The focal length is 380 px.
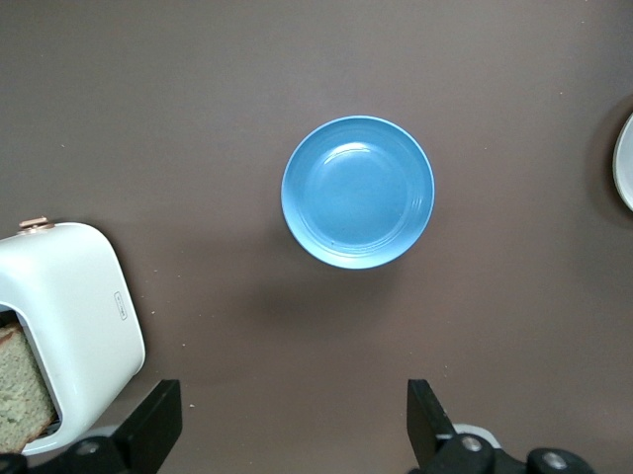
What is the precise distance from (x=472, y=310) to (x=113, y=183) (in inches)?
20.99

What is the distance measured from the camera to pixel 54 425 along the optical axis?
40.0 centimetres

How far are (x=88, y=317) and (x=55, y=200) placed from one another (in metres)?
0.183

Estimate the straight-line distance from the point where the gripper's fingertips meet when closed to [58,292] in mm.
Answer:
343

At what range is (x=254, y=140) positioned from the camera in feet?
1.637

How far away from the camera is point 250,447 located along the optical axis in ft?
1.973

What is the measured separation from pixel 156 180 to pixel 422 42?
38.6 centimetres

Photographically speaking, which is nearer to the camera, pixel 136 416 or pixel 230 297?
pixel 136 416

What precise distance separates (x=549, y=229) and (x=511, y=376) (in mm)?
235

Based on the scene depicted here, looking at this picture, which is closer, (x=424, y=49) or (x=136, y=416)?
(x=136, y=416)

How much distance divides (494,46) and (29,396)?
2.162ft

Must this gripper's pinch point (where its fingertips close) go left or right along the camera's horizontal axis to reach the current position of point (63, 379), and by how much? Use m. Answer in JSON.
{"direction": "left", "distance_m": 0.251}

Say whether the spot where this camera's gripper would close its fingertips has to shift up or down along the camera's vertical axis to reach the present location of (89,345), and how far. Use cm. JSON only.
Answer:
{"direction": "down", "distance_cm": 5.2}

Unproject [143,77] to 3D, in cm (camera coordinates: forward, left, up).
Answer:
(47.6, 22.0, 20.5)

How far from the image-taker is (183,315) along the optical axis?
1.795ft

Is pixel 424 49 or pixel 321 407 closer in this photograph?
pixel 424 49

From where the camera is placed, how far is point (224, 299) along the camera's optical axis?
1.788 ft

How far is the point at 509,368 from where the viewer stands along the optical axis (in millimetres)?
590

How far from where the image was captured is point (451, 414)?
0.603m

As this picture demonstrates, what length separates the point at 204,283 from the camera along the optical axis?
21.19 inches

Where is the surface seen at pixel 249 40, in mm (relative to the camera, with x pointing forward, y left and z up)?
(473, 87, 249)

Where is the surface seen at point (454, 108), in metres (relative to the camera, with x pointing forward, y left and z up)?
(0.501, -0.177, 0.175)

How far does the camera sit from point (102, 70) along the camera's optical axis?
1.551 ft

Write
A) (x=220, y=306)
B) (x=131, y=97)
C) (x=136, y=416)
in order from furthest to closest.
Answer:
(x=220, y=306)
(x=131, y=97)
(x=136, y=416)

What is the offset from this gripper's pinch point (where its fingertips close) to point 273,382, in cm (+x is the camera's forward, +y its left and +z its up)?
(41.3, 6.0, -15.2)

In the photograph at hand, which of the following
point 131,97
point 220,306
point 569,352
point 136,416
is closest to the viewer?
point 136,416

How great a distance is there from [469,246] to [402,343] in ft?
0.568
